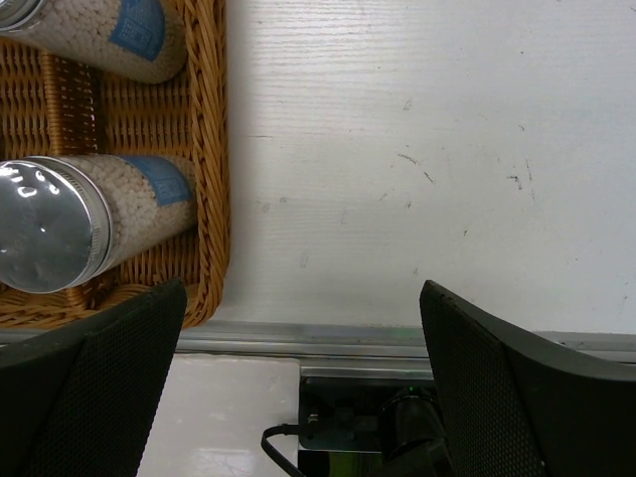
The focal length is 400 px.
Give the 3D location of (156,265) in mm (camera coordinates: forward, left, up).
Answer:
(322, 132, -22)

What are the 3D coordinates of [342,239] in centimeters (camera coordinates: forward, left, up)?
(32.1, -2.0, 0.0)

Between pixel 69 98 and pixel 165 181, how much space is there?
3.89 inches

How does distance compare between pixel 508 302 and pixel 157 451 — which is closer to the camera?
pixel 508 302

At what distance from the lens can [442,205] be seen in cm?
31.2

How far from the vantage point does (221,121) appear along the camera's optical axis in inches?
11.07

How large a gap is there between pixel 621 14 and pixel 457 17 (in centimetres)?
11.4

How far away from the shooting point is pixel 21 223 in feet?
0.527

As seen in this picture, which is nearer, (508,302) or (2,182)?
(2,182)

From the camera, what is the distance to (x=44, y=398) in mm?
74

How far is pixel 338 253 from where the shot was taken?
0.324 meters

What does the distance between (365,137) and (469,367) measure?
0.759ft

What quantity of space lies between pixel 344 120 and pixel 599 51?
18.9cm

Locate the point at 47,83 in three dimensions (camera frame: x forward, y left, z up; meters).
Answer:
(0.243, 0.167, 0.096)

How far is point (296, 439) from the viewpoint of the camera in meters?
0.359

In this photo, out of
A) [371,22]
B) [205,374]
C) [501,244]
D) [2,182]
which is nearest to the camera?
[2,182]

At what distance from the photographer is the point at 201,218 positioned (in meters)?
0.260

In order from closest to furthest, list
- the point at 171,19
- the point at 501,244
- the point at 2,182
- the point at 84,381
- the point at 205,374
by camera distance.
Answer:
the point at 84,381 < the point at 2,182 < the point at 171,19 < the point at 501,244 < the point at 205,374

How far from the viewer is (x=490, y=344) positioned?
0.287ft

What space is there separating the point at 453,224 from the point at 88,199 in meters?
0.255

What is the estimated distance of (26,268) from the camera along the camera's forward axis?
6.49 inches

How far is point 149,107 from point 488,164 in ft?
0.862

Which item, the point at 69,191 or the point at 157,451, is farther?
the point at 157,451
